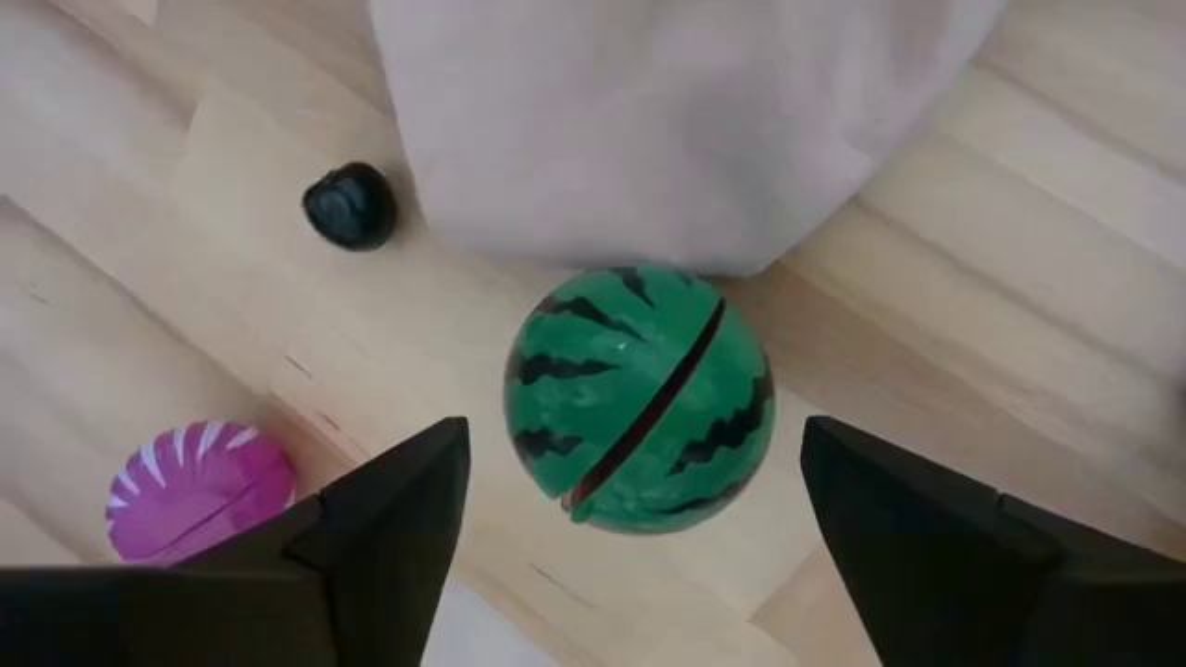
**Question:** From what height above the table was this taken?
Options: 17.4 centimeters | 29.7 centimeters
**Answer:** 17.4 centimeters

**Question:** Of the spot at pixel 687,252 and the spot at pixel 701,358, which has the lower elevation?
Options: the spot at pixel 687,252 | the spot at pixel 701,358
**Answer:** the spot at pixel 687,252

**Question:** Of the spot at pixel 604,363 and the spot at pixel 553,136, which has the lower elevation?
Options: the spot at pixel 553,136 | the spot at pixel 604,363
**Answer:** the spot at pixel 553,136

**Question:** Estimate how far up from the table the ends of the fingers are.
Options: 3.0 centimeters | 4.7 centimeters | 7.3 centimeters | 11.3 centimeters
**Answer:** 7.3 centimeters

